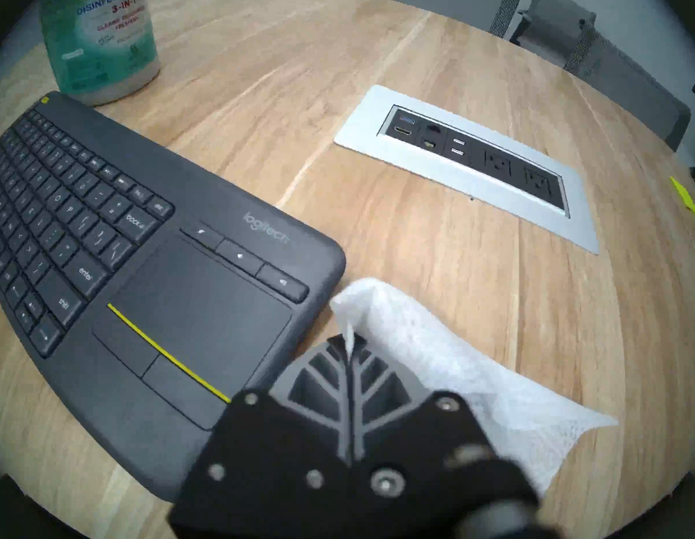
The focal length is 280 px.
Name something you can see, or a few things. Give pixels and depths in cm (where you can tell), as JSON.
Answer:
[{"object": "dark-grey keyboard", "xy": [143, 267], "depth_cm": 12.7}, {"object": "white disinfecting wipe", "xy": [461, 365]}]

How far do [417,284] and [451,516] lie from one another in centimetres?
13.4

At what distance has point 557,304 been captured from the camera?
0.177 m

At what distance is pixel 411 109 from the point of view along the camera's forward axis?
0.267 m

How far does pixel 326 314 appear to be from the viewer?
0.488 ft

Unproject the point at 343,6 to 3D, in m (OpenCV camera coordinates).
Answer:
(-0.008, -0.481, 0.437)

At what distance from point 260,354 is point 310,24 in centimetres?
45.9

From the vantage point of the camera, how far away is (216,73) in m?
0.253

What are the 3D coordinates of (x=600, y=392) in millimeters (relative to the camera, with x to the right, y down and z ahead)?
(164, 80, 149)

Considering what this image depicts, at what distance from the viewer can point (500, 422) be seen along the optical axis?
12.9cm

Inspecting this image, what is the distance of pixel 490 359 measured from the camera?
0.449 ft

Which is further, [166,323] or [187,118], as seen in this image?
[187,118]

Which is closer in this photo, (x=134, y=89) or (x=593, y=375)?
(x=593, y=375)

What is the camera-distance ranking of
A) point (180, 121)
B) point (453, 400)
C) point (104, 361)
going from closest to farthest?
point (453, 400) < point (104, 361) < point (180, 121)

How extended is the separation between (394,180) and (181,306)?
16.5 cm

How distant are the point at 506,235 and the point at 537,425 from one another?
0.433ft

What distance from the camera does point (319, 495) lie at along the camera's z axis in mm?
46

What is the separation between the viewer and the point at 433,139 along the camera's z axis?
245 millimetres
